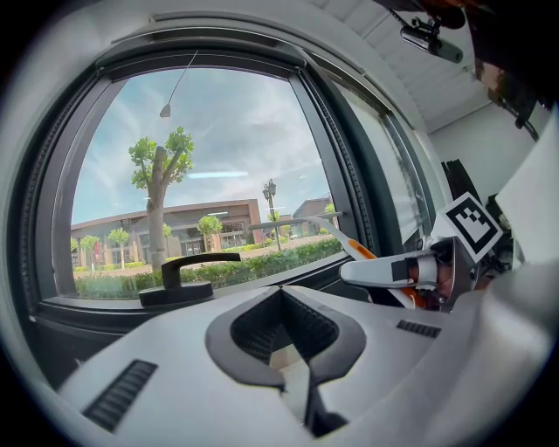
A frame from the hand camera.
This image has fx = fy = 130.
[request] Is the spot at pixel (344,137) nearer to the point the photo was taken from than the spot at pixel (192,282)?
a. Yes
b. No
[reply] b.
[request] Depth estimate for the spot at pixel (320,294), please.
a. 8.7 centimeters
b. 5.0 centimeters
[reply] a.
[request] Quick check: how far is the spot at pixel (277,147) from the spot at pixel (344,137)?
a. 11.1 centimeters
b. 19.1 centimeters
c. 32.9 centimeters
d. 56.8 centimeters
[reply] b.
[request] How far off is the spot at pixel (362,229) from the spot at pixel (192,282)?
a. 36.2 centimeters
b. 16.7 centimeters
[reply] a.
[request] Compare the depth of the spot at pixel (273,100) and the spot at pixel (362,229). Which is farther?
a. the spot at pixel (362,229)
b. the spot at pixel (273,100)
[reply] b.
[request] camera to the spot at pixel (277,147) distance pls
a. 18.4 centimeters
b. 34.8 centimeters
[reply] b.
